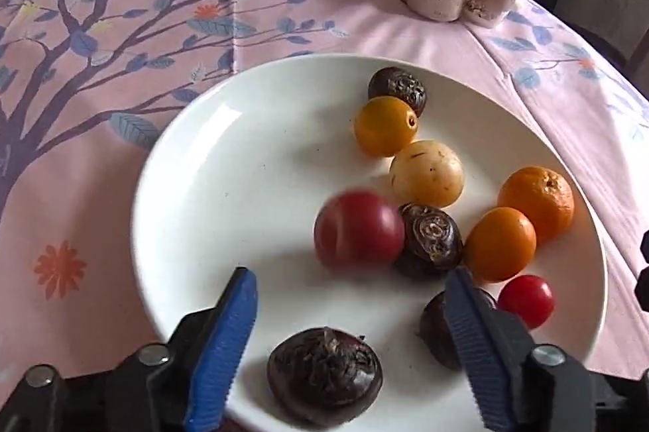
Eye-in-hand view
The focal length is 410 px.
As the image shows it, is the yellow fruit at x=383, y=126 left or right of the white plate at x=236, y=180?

right

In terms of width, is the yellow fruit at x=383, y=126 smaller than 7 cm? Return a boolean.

true

